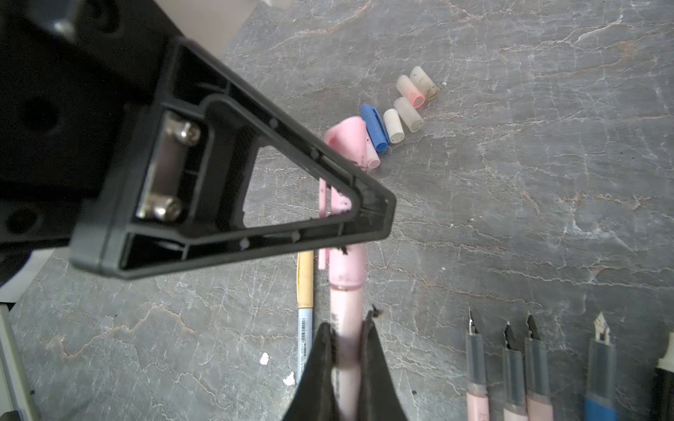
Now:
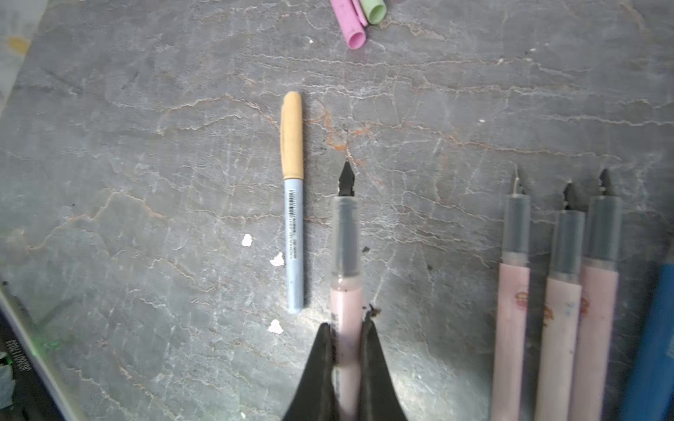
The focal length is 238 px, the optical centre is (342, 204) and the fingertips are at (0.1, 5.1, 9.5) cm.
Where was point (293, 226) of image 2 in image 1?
[304, 350]
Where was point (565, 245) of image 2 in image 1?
[511, 379]
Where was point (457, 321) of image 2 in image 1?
out of view
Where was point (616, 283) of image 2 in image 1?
[551, 416]
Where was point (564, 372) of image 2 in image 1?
out of view
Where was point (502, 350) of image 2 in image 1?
out of view
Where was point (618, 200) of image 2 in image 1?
[542, 342]
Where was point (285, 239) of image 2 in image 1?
[297, 360]
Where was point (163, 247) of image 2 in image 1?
[191, 362]
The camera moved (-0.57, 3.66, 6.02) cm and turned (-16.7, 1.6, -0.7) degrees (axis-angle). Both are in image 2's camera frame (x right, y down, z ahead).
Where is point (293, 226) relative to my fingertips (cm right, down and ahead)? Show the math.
In image 1: (304, 350)
Lens distortion: small, but non-square pixels can throw off triangulation
Depth by eye ≈ 15.4 cm
Right of the camera = (x − centre x) × depth ÷ focal length = (293 − 342) × 15.4 ÷ 238 = -3.2 cm
Down from the camera = (y − centre y) × depth ÷ focal length = (226 − 204) × 15.4 ÷ 238 = 1.4 cm
From the fingertips = (right, down, depth) − fingertips = (-3.2, 1.4, 15.4) − (0.1, 5.1, 9.5) = (-3.3, -3.7, 5.9) cm
Between the fingers? no
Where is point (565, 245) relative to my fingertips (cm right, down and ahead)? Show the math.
In image 1: (511, 379)
Lens distortion: small
Without the rotation = (511, 379) rotated by (16.7, -1.6, 0.7) degrees = (477, 289)
Shift in x = 477 − 565 = -88 px
Pixels from centre = 477 − 342 = 135 px
Depth = (focal length × move right − pixels from centre × move ahead) ÷ shift = (238 × (-0.57) − 135 × 6.02) ÷ (-88) = (-135.66 − 812.7) ÷ (-88) = -948.36 ÷ (-88) = 10.8 cm
Right of the camera ≈ 10.1 cm
Down from the camera ≈ 1.7 cm
From the fingertips = (right, down, depth) − fingertips = (10.1, 1.7, 10.8) − (0.1, 5.1, 9.5) = (10.0, -3.4, 1.3) cm
Between the fingers? no
